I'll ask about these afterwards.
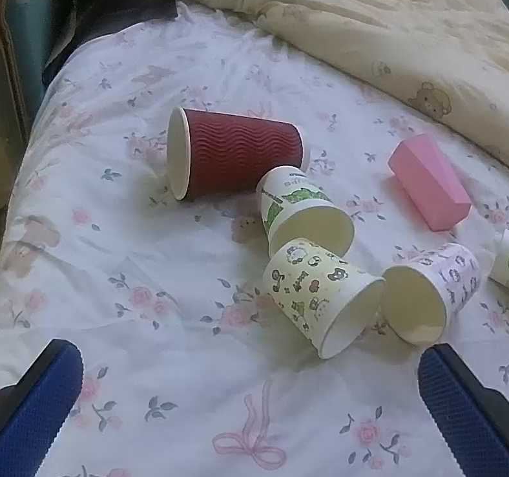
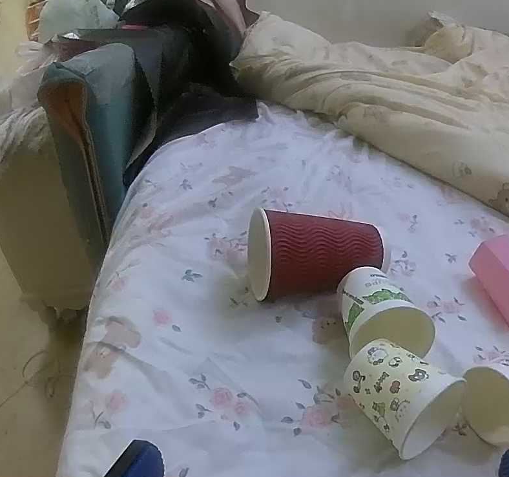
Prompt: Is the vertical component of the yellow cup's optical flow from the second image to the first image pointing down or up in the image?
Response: up

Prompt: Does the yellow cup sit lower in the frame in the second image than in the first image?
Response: yes

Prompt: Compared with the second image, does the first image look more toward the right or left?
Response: right

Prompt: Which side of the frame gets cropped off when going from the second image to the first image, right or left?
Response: left

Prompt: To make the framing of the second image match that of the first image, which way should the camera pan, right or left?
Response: right

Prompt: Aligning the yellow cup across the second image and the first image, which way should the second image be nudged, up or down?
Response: up

